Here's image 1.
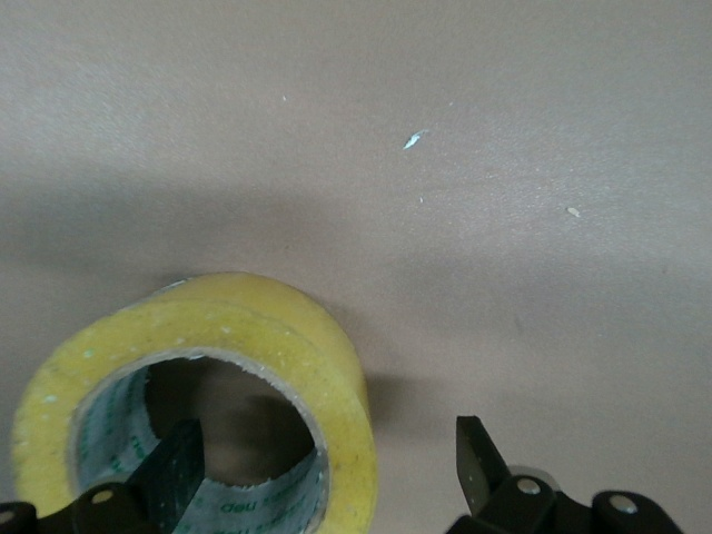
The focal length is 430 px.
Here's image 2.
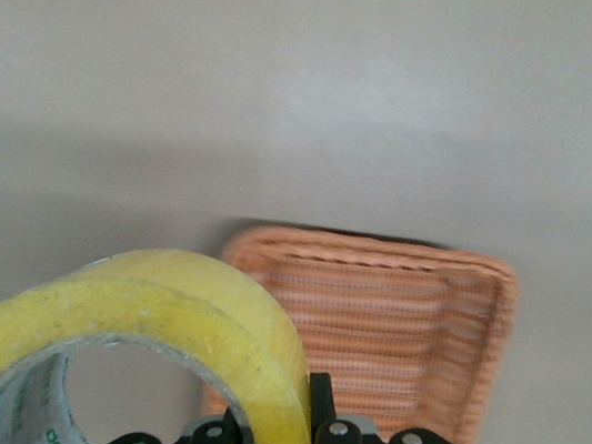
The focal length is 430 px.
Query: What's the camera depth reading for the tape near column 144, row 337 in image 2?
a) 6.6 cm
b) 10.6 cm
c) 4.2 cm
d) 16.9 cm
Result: b) 10.6 cm
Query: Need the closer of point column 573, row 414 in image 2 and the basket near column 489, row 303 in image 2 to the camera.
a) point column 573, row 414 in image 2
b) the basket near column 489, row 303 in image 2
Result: b) the basket near column 489, row 303 in image 2
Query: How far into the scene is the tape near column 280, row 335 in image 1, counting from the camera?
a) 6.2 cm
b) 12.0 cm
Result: b) 12.0 cm
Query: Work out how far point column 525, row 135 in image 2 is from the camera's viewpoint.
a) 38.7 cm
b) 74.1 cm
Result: a) 38.7 cm
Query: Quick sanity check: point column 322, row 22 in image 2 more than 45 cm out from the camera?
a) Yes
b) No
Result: b) No
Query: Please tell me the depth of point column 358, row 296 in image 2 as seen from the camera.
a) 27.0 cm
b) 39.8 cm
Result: b) 39.8 cm
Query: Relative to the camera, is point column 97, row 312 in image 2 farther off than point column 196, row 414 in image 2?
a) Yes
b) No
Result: b) No
